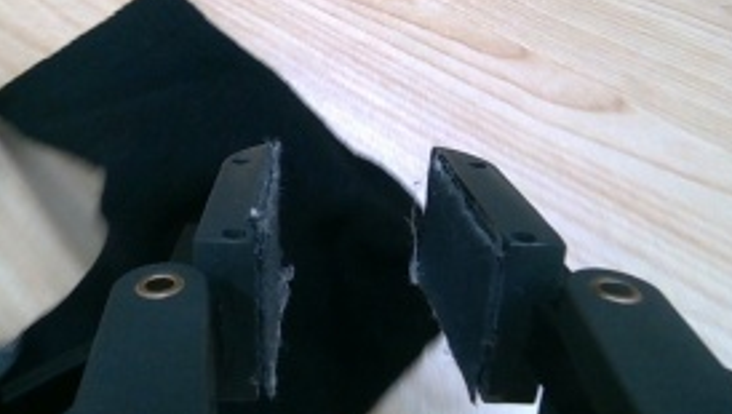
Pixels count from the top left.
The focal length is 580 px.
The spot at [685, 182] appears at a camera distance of 17.1 centimetres.
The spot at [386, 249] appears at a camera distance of 13.0 centimetres.
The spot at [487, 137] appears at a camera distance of 17.6 centimetres.
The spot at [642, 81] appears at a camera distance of 18.9 centimetres.
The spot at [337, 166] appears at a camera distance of 15.1 centimetres.
